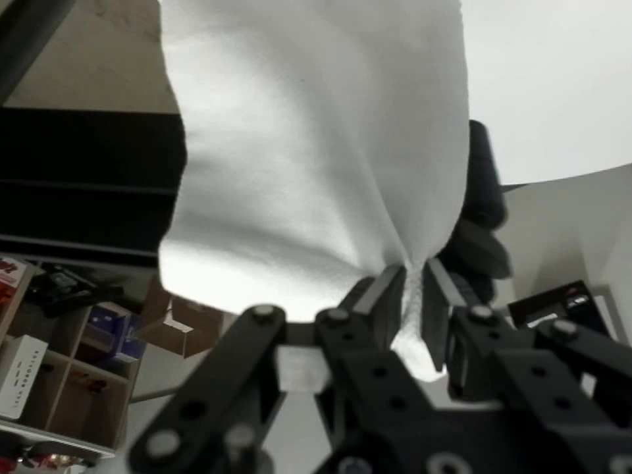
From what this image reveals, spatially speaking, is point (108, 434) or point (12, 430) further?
point (108, 434)

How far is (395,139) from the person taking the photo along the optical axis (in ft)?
0.594

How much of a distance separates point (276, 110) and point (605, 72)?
59.6cm

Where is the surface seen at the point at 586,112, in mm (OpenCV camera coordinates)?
(369, -170, 659)

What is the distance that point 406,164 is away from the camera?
17.9 cm

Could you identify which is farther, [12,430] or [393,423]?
[12,430]

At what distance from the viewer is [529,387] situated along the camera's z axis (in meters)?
0.093

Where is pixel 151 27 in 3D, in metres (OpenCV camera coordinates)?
(-0.495, -0.629, 1.452)

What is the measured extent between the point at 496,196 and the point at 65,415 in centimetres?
265.1

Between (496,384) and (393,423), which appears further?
(496,384)

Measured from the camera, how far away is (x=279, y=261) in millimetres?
169

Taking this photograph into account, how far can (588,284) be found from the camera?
1.369 metres

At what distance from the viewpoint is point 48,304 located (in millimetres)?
2404

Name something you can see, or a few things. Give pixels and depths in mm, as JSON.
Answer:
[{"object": "cloth", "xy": [308, 132], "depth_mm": 172}, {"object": "black crossbar", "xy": [72, 158], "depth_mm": 222}]

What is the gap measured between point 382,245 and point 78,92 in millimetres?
1776

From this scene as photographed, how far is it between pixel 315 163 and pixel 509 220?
159.6 cm

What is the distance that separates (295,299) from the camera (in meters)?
0.167

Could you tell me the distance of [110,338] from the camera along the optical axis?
256.0cm
